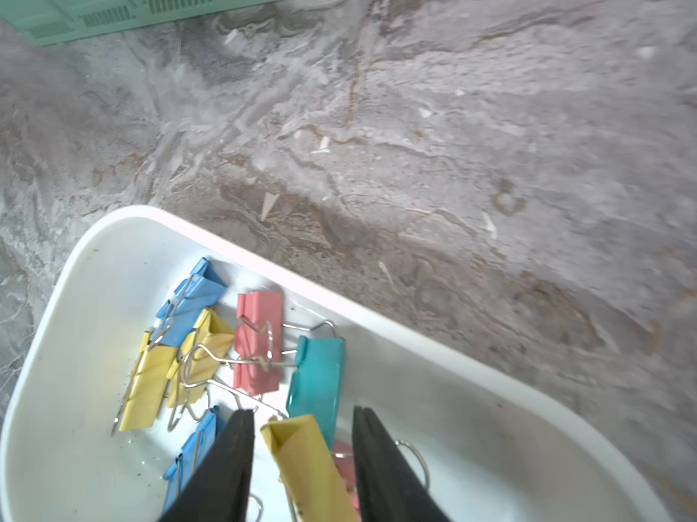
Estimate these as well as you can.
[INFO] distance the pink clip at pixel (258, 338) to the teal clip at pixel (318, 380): 1.5 inches
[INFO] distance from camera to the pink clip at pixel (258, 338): 6.0 inches
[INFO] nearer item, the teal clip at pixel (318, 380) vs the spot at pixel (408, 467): the spot at pixel (408, 467)
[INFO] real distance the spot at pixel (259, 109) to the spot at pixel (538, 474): 9.3 inches
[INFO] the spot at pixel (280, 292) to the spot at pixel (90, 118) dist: 9.4 inches
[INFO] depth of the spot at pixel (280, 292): 6.7 inches
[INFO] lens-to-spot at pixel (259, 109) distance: 7.6 inches
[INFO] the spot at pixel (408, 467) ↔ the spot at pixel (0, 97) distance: 19.3 inches
